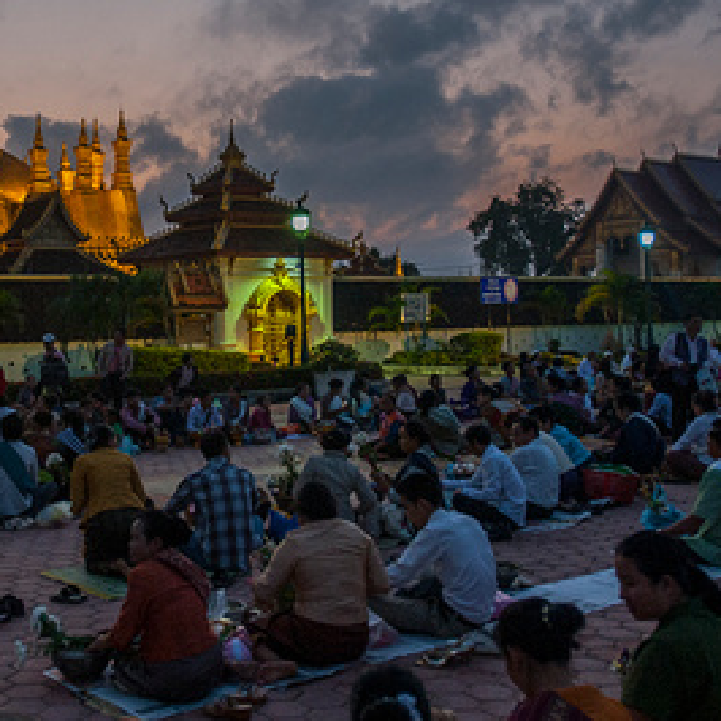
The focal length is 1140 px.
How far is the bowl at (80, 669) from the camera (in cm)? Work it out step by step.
Edges: (52, 660), (110, 660)
True size: about 32.8 cm
Size in pixels = 110 - 52 = 58 px
Depth = focal length * true size / size in pixels = 1140 * 32.8 / 58 = 644.7 cm
